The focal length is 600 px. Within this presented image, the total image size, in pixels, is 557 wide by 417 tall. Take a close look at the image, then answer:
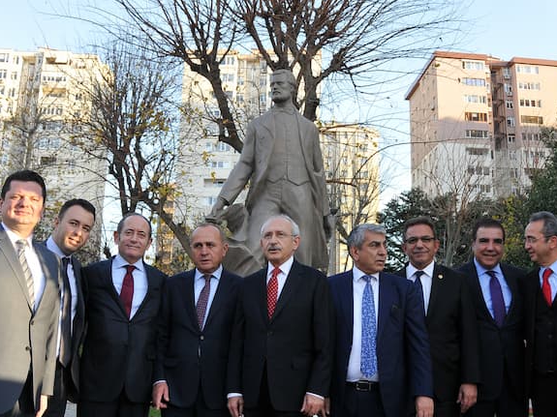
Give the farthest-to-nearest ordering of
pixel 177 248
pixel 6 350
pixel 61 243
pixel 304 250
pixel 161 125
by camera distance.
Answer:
1. pixel 177 248
2. pixel 161 125
3. pixel 304 250
4. pixel 61 243
5. pixel 6 350

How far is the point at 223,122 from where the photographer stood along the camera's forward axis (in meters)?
10.1

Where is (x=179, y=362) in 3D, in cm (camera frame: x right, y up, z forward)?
(-60, -95, 378)

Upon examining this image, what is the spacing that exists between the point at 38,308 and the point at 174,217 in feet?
86.8

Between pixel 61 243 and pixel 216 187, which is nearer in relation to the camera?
pixel 61 243

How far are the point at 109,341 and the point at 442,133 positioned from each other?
3957 cm

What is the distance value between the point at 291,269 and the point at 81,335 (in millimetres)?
1379

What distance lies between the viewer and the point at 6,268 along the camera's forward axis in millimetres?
3322

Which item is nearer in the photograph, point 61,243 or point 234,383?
point 234,383

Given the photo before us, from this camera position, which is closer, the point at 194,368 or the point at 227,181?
the point at 194,368

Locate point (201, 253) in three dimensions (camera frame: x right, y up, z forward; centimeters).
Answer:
(-50, -30, 398)

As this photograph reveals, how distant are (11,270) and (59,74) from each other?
4646 cm

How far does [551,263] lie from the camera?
4.16 metres

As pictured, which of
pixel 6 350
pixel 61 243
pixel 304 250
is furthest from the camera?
pixel 304 250

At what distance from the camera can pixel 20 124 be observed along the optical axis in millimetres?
23076

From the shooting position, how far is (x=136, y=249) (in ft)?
13.4

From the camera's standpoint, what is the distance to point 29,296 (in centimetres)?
336

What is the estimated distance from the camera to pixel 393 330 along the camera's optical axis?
349 centimetres

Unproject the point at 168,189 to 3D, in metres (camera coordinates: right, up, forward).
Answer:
(-2.43, 0.43, 13.43)

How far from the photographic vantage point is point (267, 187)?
5916mm

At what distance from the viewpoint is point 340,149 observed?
22949 millimetres

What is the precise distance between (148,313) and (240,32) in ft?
23.6

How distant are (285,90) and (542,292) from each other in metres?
3.18
